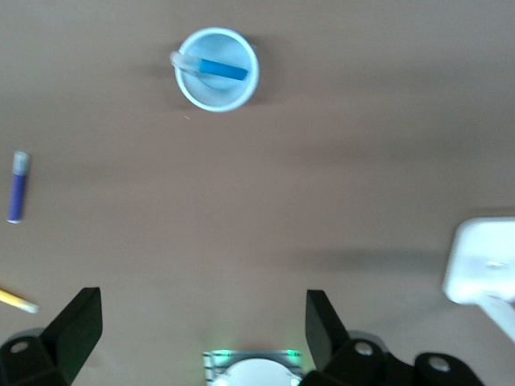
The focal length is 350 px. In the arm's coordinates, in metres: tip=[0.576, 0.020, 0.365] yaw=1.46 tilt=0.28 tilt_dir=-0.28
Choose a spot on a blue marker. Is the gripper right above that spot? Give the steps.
Blue marker: pixel (190, 64)
Where the gripper would land: (231, 116)
Gap right in the image ≈ -0.042 m
Gap up in the image ≈ 0.082 m
Image right, in the arm's axes = (cos(yaw), sin(yaw)) = (cos(1.46), sin(1.46)) = (0.111, 0.994)
Image up, in the arm's axes = (-sin(yaw), cos(yaw)) = (-0.994, 0.111)
Move = gap right * image right + gap up * image up = -0.042 * (0.111, 0.994) + 0.082 * (-0.994, 0.111) = (-0.086, -0.033) m
Target = tip + move = (0.576, 0.020) + (-0.086, -0.033) = (0.490, -0.013) m
Length of the move = sqrt((-0.086)^2 + (-0.033)^2) = 0.092 m
Lined up (within 0.02 m)? 0.092 >= 0.02, so no
